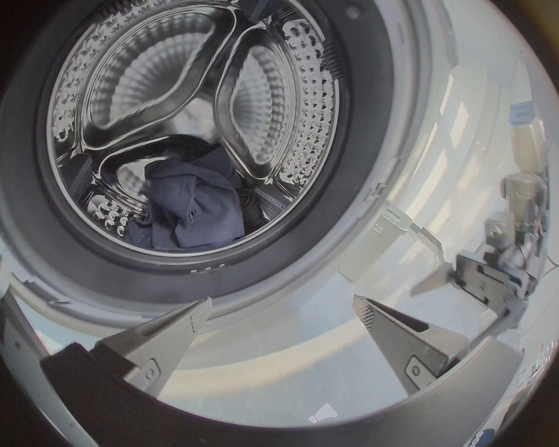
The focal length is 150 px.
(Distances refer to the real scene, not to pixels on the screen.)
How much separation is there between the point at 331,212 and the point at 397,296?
0.87m

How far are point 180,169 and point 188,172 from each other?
0.01m

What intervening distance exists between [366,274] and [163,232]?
0.89 metres

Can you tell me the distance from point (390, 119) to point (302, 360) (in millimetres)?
563

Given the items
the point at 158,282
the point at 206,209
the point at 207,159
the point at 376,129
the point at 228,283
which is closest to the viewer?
the point at 376,129

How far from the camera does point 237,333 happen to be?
14.48 inches

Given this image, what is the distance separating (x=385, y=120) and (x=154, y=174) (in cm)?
29.6

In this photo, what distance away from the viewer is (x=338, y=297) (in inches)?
22.63

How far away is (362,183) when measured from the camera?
0.15 m

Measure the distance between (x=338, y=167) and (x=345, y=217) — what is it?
0.06 metres

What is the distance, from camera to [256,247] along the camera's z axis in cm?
21.3

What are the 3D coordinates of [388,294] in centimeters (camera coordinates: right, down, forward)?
(58.3, 38.4, 65.7)

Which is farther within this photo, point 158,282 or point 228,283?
point 228,283

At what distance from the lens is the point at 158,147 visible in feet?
0.75

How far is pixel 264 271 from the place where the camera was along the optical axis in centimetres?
18.9

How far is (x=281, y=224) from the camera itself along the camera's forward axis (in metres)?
0.23

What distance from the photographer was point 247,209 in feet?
0.94

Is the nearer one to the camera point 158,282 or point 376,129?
point 376,129

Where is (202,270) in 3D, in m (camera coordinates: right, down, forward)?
(-0.100, 0.062, 0.177)

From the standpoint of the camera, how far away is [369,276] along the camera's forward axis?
73.0 centimetres

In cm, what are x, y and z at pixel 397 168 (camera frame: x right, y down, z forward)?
(16.2, -7.4, 16.8)

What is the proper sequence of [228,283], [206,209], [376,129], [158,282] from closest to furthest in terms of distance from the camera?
[376,129], [158,282], [228,283], [206,209]
